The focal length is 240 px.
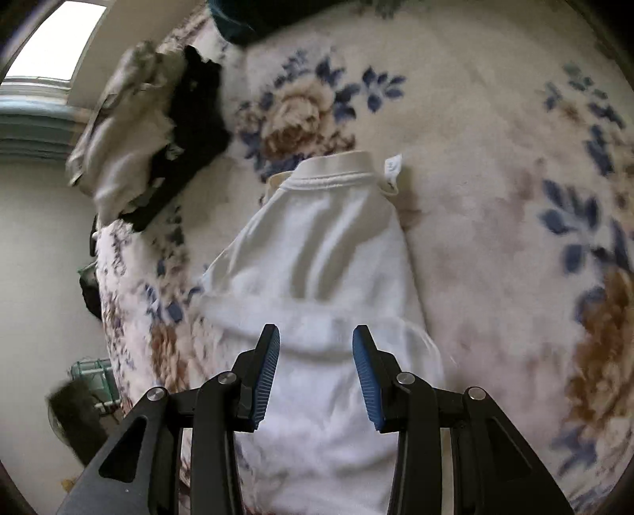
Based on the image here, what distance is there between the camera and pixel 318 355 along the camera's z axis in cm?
21.0

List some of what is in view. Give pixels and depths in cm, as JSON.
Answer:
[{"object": "plush floral blanket", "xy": [475, 166], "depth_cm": 15.8}]

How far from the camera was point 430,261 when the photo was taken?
0.594 ft

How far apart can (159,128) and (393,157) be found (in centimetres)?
31.6

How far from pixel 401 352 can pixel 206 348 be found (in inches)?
10.94

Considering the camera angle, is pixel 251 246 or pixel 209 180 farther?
pixel 209 180

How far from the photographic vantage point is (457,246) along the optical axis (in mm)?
170

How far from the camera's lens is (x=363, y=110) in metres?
0.207

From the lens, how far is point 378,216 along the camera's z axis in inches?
7.19

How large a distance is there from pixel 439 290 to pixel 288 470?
293 mm

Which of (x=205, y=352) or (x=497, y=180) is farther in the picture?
(x=205, y=352)

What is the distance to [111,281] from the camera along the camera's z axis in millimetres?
618

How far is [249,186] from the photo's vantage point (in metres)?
0.291

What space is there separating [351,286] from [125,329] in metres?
0.694

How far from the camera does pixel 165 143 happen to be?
272mm

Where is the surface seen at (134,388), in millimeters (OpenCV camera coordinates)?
(-574, 387, 537)

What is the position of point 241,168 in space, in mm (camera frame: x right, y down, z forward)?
(-101, -133, 300)

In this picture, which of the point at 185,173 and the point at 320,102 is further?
the point at 185,173
